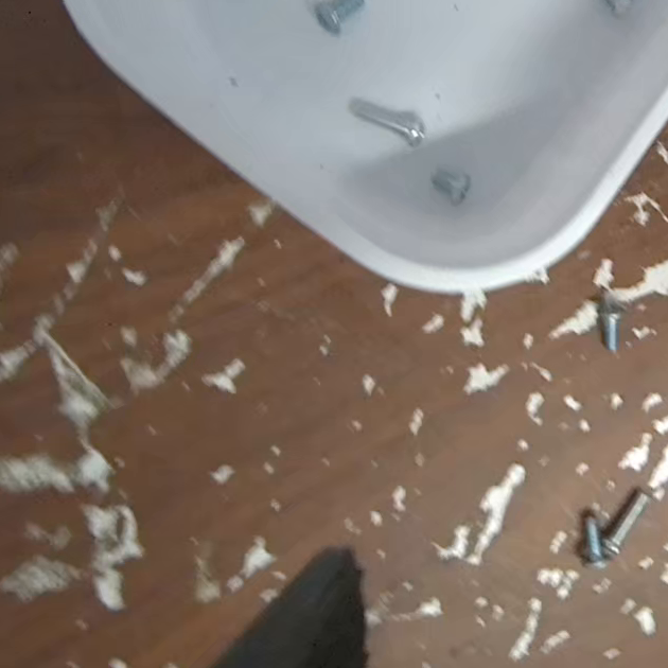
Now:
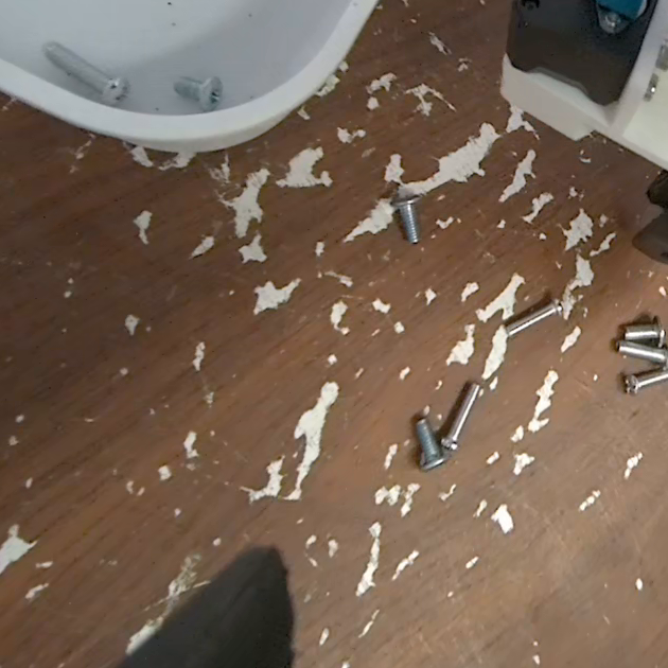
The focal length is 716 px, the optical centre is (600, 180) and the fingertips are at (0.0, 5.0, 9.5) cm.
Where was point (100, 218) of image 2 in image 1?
[356, 287]
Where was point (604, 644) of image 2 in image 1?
out of view
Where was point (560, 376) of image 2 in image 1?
out of view
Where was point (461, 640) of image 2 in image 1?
out of view
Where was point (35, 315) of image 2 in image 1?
[297, 364]
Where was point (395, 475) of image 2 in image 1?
[559, 560]
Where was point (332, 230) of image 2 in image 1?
[541, 325]
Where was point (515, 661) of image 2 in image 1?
out of view
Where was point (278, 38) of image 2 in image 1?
[534, 152]
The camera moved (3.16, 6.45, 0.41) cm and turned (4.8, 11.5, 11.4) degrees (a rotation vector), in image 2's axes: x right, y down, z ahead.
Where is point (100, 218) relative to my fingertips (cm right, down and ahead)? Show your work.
Same point in image 1: (356, 287)
Lens distortion: small
With the camera's turn undone = (356, 287) rotated by (-4.8, -11.5, -11.4) degrees = (212, 429)
Disparity in y = 429 − 218 = 211 px
Pixels from centre = 429 − 180 = 249 px
Depth = (focal length × move down − pixels from centre × move ahead) / disparity = (716 × 6.45 − 249 × 0.41) / 211 = (4618.2 − 102.09) / 211 = 4516.11 / 211 = 21.4 cm
Right of the camera = (x − centre x) × depth / focal length = (100 − 600) × 21.4 / 716 = -14.9 cm
Down from the camera = (y − centre y) × depth / focal length = (218 − 180) × 21.4 / 716 = 1.1 cm
From the fingertips = (right, down, depth) − fingertips = (-14.9, 1.1, 21.4) − (0.0, 5.0, 9.5) = (-14.9, -3.9, 11.9) cm
Would closing now pinch that exact spot? no
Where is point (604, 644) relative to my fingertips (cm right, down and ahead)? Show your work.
Same point in image 1: out of view, so can't triangulate
Estimated depth ≈ 26.2 cm
Right of the camera ≈ 0.1 cm
Down from the camera ≈ 15.9 cm
From the fingertips = (right, down, depth) − fingertips = (0.1, 15.9, 26.2) − (0.0, 5.0, 9.5) = (0.1, 10.9, 16.7) cm
Would closing now pinch that exact spot? no
